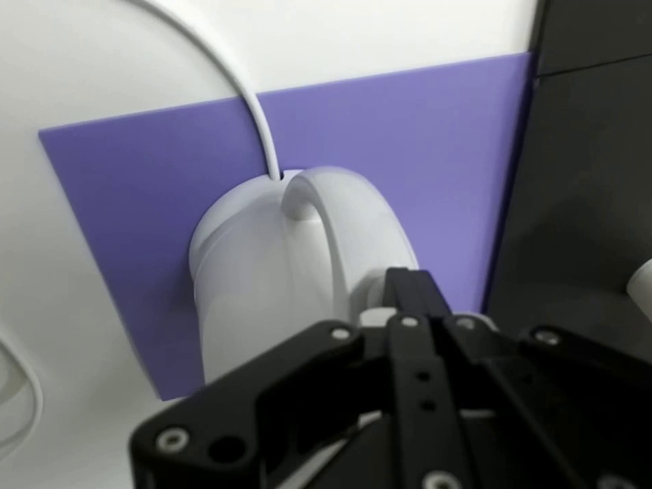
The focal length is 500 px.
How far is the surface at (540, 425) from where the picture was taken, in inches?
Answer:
Roughly 3.3 inches.
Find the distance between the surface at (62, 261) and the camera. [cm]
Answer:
Roughly 32.3 centimeters.
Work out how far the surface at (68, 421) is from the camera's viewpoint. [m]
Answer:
Roughly 0.424 meters.
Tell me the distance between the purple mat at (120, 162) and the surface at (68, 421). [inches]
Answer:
Roughly 10.3 inches.
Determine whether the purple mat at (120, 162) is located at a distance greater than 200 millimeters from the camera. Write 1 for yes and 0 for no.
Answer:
1
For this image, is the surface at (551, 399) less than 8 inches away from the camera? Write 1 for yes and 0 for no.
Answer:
1
